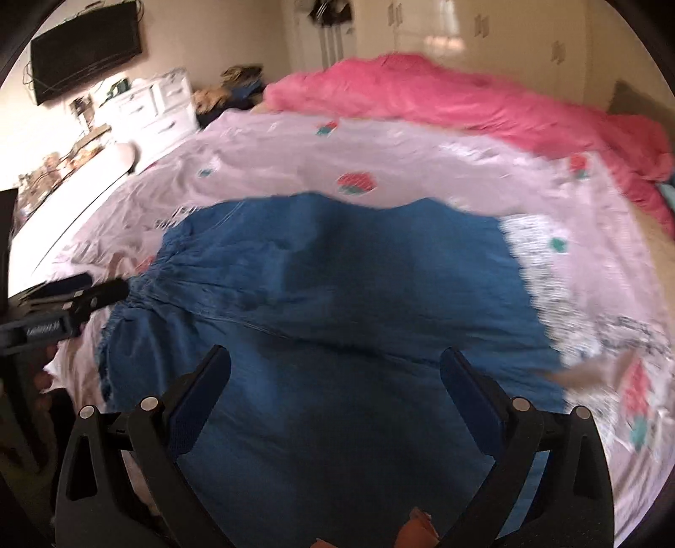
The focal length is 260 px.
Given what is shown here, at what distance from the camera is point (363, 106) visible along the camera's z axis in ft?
2.005

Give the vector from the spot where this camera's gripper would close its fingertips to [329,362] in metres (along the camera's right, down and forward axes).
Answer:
(-0.006, 0.023, 0.047)

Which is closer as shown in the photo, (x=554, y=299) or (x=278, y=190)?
(x=554, y=299)

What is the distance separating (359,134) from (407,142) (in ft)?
0.335

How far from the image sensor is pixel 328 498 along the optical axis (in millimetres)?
117

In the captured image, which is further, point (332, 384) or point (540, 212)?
point (540, 212)

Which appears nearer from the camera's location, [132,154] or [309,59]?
[132,154]

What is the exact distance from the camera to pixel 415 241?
0.257m

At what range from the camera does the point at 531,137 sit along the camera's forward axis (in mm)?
470

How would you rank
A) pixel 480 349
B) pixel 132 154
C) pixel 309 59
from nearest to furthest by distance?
pixel 480 349 < pixel 132 154 < pixel 309 59

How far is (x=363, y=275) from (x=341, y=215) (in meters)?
0.083

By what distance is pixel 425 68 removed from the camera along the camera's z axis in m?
0.978

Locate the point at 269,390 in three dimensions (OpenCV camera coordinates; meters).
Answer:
(-0.046, 0.079, 0.166)

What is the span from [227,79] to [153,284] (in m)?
2.280

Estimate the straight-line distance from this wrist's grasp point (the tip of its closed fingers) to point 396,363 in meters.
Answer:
0.064

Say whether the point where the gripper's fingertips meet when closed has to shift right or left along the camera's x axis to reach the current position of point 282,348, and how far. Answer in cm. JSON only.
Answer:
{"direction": "left", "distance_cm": 4.1}

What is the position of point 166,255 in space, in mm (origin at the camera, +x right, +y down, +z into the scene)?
(-208, -27, 268)

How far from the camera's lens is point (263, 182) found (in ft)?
1.238

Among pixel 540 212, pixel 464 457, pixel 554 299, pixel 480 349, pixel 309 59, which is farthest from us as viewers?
pixel 309 59

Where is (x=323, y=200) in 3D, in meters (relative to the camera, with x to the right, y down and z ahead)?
(-0.014, -0.087, 0.285)

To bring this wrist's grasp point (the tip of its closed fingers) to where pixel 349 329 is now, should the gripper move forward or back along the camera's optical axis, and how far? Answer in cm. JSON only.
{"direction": "forward", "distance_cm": 6.1}

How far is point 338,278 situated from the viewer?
0.227 meters

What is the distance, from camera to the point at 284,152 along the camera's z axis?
45.0cm

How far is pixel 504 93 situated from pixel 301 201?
71.1 cm

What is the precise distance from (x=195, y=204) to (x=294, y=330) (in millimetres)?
301

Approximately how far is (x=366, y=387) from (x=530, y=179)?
1.521ft

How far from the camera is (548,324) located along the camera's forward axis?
7.42 inches
